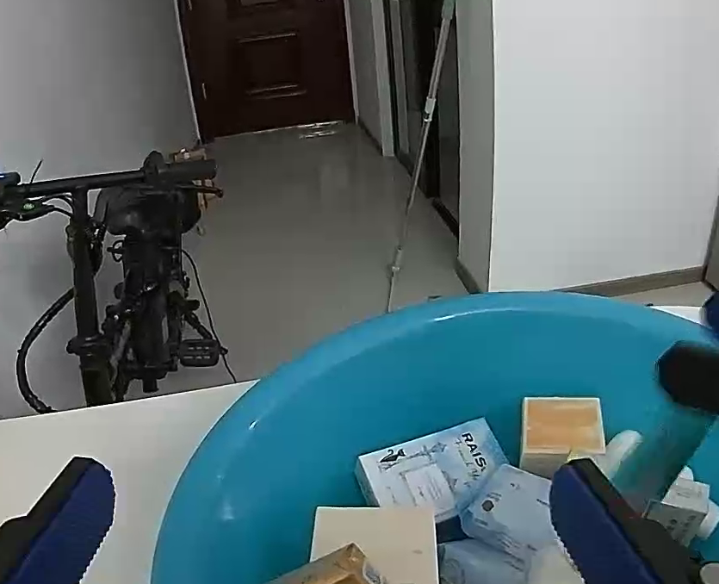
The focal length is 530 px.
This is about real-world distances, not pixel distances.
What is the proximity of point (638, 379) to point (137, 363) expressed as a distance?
1.187 meters

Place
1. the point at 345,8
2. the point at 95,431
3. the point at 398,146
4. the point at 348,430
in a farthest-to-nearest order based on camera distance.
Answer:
the point at 345,8 > the point at 398,146 > the point at 95,431 > the point at 348,430

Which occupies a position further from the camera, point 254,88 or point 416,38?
point 254,88

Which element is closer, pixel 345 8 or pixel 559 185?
pixel 559 185

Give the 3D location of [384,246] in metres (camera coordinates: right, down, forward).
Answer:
(0.107, -0.192, 2.251)

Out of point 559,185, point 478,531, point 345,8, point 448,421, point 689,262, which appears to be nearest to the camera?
point 478,531

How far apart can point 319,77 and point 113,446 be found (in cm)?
377.5

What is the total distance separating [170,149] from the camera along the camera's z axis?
2860mm

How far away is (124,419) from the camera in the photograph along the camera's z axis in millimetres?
396

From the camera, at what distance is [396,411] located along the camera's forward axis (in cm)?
32.2

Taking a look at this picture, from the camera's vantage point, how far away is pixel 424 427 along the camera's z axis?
1.087ft

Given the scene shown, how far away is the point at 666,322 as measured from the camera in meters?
0.299

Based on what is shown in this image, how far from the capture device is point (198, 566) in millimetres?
190

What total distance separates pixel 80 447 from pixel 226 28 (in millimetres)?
3752

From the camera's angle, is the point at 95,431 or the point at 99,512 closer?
the point at 99,512

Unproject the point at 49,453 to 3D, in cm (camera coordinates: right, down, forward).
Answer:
(-25.1, 13.0, 36.2)

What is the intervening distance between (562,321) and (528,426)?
73 mm

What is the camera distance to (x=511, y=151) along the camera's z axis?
4.735 feet

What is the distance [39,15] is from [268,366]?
1.319 metres

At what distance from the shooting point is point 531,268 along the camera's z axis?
1.660 meters

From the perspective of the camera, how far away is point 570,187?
1522mm

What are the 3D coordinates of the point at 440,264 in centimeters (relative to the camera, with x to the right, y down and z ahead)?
(31.9, -10.7, 206.8)

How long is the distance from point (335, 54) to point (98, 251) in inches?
133.35
